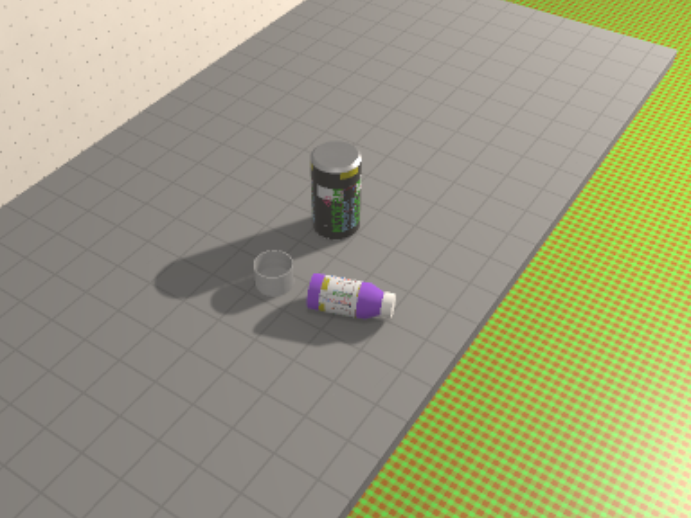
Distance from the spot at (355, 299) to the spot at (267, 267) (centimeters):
14.6 centimeters
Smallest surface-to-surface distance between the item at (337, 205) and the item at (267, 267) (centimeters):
7.8 centimeters
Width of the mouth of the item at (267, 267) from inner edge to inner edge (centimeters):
4.8 centimeters
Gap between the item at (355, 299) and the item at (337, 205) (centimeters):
9.4 centimeters
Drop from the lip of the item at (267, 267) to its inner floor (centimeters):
2.8 centimeters
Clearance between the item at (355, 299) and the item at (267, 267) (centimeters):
3.2 centimeters
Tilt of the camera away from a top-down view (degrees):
46 deg
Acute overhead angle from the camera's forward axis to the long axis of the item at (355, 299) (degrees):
76 deg
